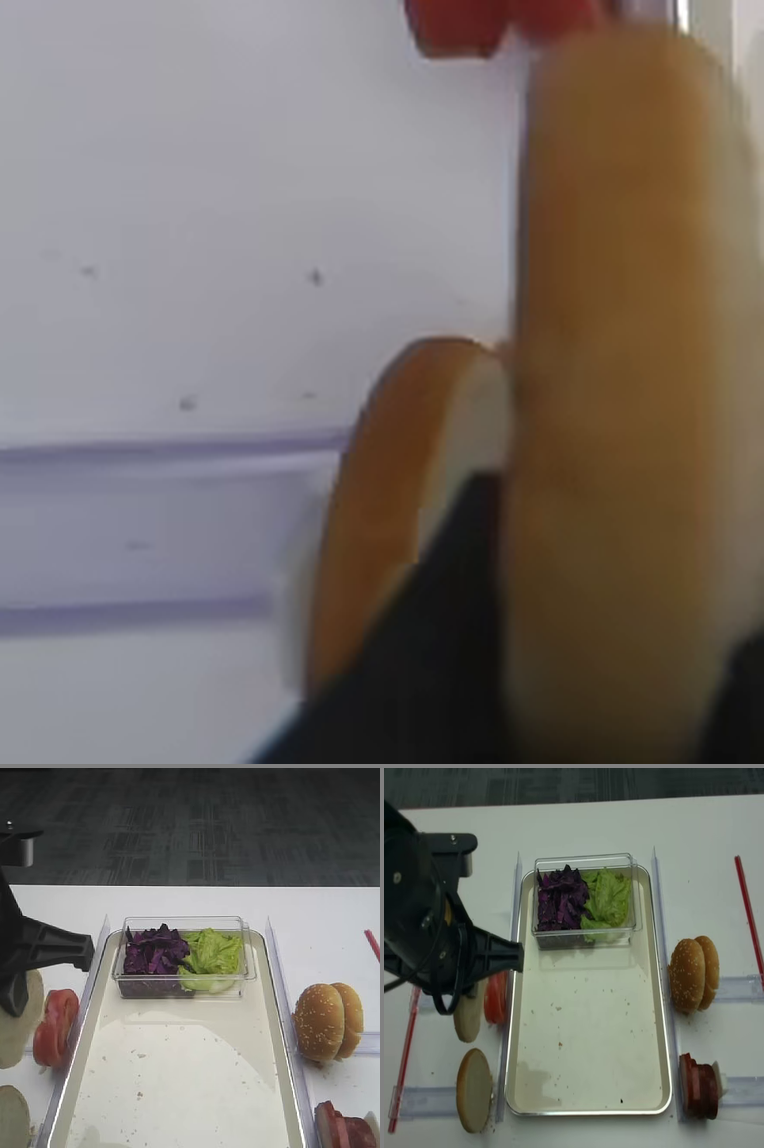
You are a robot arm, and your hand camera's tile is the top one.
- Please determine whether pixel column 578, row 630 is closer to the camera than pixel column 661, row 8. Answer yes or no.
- Yes
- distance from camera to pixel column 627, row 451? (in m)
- Approximately 0.092 metres
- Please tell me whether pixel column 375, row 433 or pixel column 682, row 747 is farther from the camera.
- Pixel column 375, row 433
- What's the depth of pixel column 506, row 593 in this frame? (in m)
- Approximately 0.096 metres
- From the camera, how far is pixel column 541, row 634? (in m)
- Approximately 0.092 metres
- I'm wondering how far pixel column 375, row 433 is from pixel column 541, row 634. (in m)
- Approximately 0.141 metres
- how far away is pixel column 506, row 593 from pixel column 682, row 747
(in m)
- Approximately 0.013 metres
